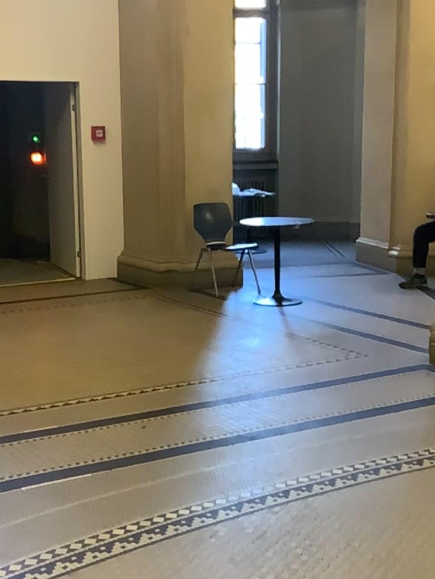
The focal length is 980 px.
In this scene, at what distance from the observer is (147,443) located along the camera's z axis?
4.65 metres

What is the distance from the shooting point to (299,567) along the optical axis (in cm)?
338

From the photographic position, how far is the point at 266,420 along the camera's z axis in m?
4.96

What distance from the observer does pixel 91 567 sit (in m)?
3.38

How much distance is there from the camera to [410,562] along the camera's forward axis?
341 centimetres

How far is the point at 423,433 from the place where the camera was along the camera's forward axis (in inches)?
187
